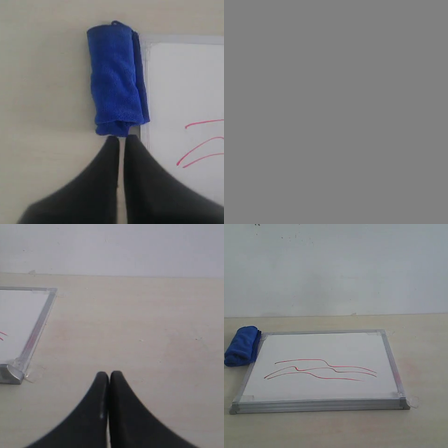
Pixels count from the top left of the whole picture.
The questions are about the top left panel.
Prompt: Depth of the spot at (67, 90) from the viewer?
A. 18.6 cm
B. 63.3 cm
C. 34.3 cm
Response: C

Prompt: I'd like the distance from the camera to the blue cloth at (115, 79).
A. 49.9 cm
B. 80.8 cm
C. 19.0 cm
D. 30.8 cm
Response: D

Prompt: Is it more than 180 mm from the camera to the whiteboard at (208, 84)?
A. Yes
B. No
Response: A

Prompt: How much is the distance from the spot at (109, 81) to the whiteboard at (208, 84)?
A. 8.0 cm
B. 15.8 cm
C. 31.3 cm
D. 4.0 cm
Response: B

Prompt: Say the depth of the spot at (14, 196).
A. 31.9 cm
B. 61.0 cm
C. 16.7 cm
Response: A

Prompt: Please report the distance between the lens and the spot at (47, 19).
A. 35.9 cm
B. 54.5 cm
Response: A

